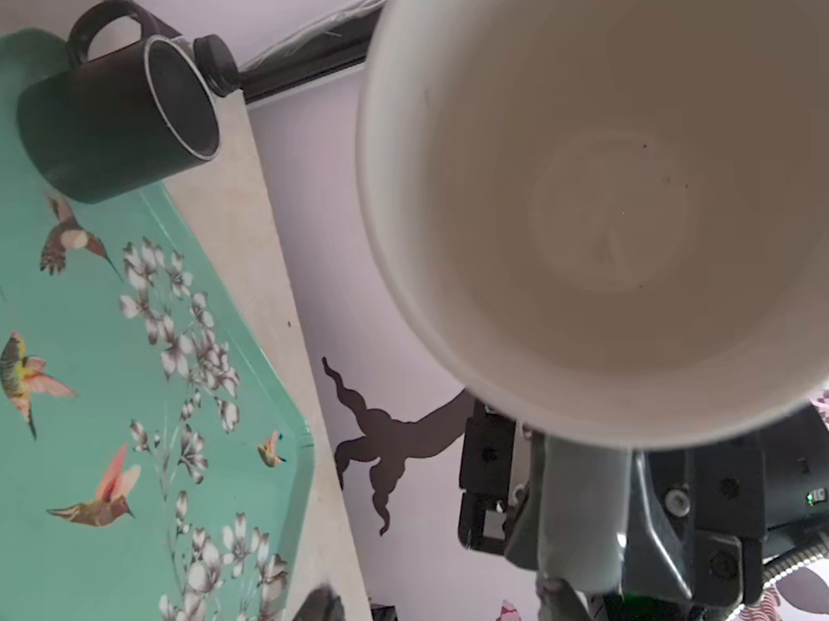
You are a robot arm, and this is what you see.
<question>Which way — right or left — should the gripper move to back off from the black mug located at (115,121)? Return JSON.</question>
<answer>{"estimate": "right"}</answer>
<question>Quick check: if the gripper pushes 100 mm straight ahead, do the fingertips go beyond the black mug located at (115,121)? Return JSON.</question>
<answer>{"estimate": false}</answer>
